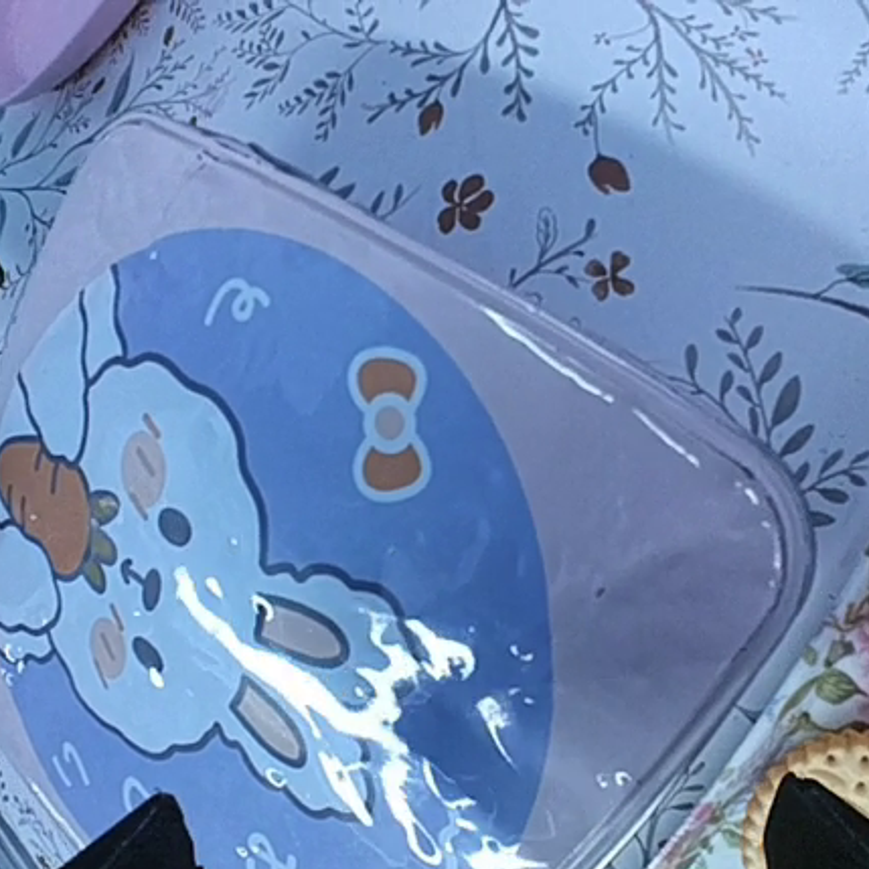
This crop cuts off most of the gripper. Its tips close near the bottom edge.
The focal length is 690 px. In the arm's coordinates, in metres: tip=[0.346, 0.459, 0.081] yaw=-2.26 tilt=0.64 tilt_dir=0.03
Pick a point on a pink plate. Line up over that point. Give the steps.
Pink plate: pixel (33, 41)
Where the gripper would land: (514, 805)
Error right in the picture ≈ -0.294 m
Error up in the picture ≈ 0.311 m
Picture right, in the arm's axes = (cos(yaw), sin(yaw)) = (cos(-2.26), sin(-2.26)) = (-0.636, -0.772)
Picture up, in the arm's axes = (-sin(yaw), cos(yaw)) = (0.772, -0.636)
Move = error right × picture right + error up × picture up = -0.294 × (-0.636, -0.772) + 0.311 × (0.772, -0.636) = (0.427, 0.029) m
New position = tip + move = (0.346, 0.459) + (0.427, 0.029) = (0.773, 0.488) m
Distance to move = √(0.427² + 0.029²) = 0.428 m
Lined up before moving (within 0.02 m)? 0.428 ≥ 0.02, so no
